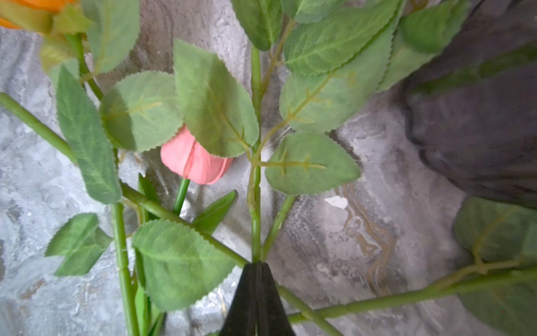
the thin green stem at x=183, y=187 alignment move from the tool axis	Left: 4.2 cm, up: 3.1 cm
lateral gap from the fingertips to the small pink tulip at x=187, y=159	Left: 3.4 cm
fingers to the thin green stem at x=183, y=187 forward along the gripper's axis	2.6 cm
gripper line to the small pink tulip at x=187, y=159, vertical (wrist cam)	Up: 5.1 cm
